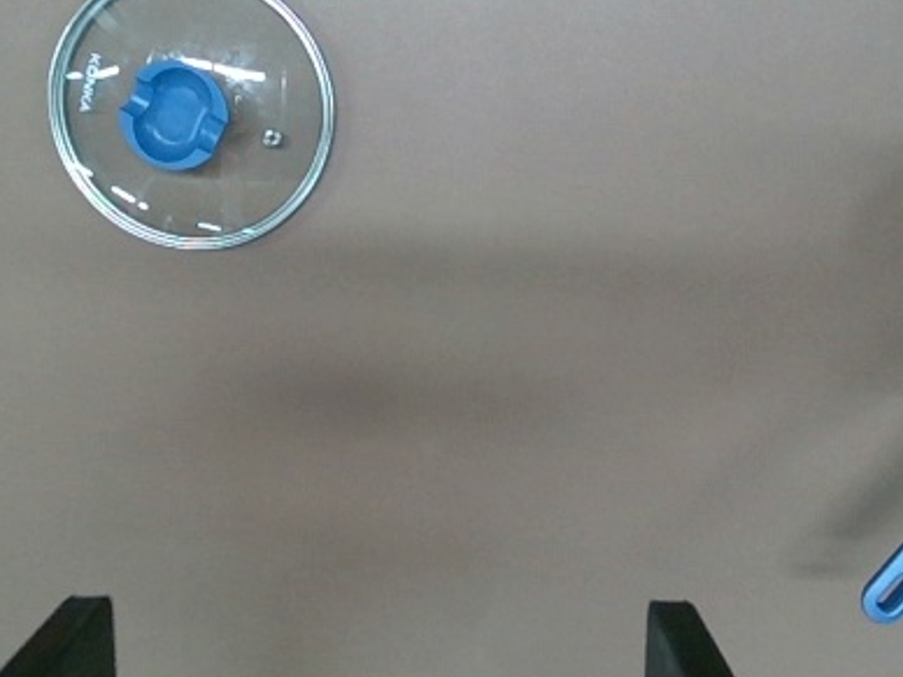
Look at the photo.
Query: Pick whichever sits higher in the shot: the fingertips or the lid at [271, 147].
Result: The lid at [271, 147]
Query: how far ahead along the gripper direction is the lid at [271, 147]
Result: 40.0 centimeters
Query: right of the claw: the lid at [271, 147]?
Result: No
